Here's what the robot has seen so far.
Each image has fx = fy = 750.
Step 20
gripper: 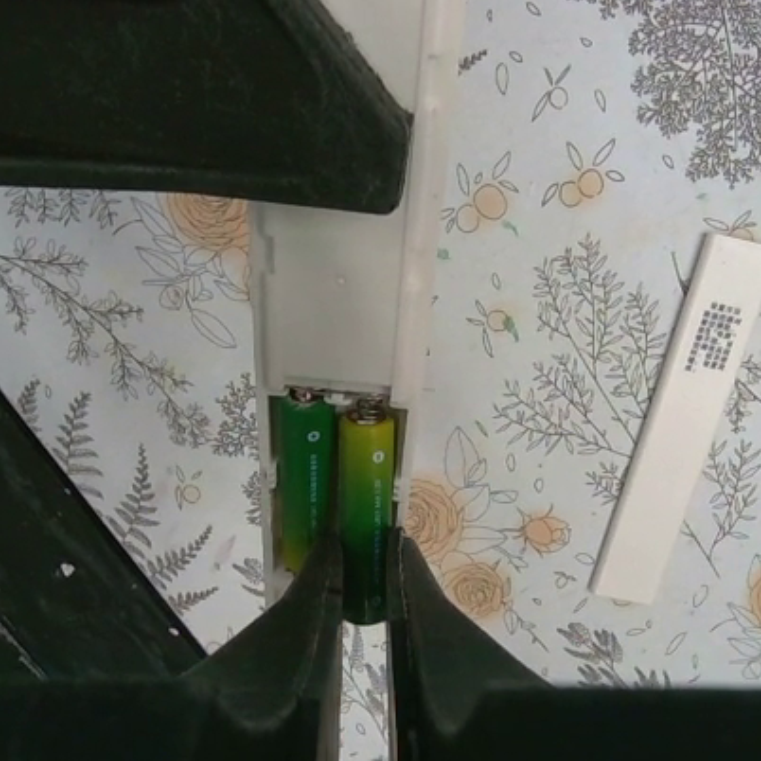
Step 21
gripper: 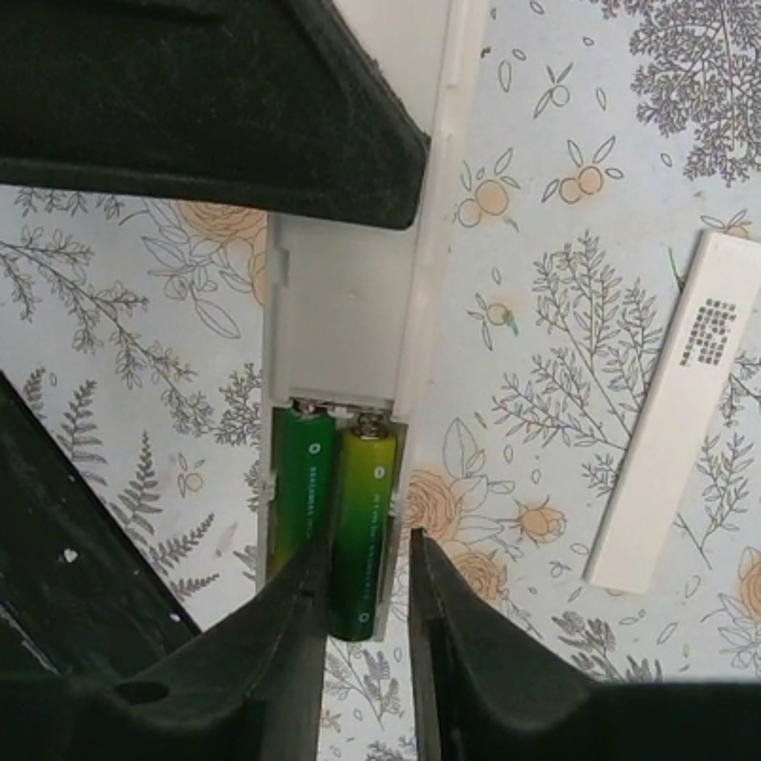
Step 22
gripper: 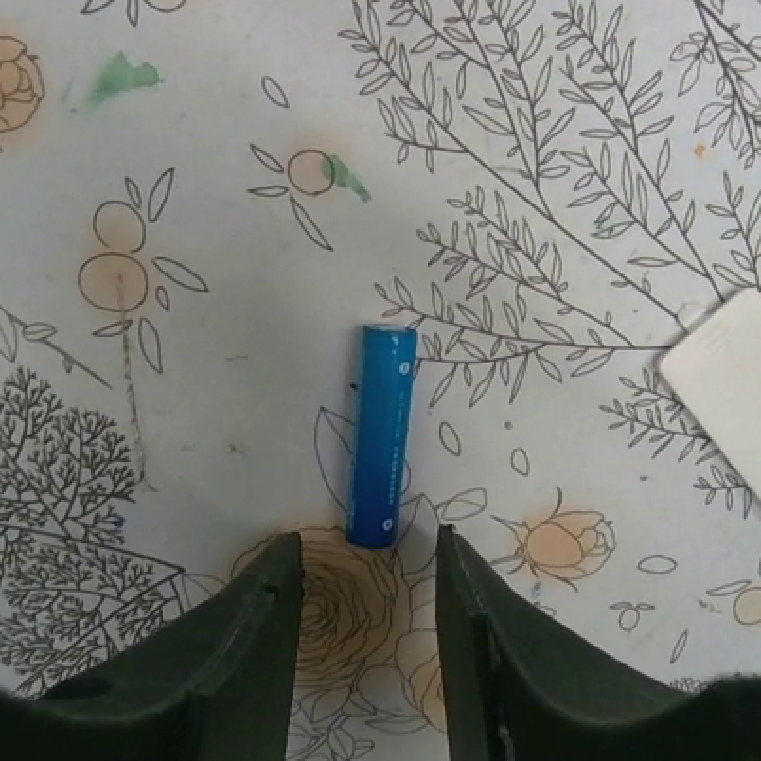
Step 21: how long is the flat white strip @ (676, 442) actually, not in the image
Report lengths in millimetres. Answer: 151 mm, roughly.
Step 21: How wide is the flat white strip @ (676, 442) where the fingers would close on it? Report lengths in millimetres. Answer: I'd say 28 mm.
